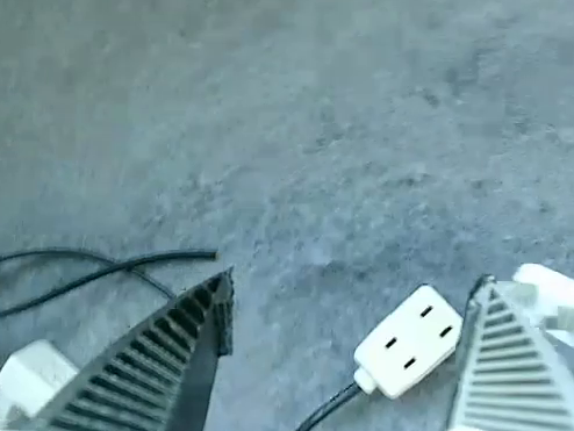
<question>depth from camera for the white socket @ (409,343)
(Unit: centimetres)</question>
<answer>about 24.2 centimetres</answer>
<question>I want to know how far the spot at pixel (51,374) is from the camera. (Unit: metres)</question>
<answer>about 0.277 metres</answer>
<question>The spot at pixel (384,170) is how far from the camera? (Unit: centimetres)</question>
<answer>about 26.3 centimetres</answer>
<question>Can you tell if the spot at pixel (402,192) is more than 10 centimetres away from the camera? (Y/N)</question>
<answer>Y</answer>
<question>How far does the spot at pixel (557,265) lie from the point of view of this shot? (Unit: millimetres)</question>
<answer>about 249 millimetres</answer>
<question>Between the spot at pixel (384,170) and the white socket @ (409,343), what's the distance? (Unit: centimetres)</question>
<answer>about 8.4 centimetres</answer>
